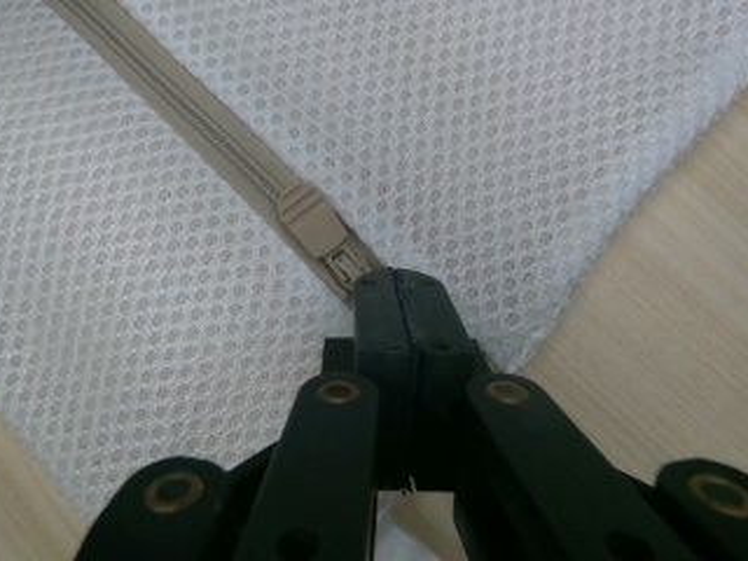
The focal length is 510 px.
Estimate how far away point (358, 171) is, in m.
0.122
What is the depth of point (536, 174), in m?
0.120
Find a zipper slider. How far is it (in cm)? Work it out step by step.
Position in the image: (314, 225)
Edges: (306, 251), (340, 222)
Size in pixels = sqrt((340 - 306)^2 + (251 - 222)^2) = 45 px
Actual size: about 1.0 cm
Depth = focal length * actual size / size in pixels = 510 * 1.0 / 45 = 11.3 cm
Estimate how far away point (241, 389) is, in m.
0.117
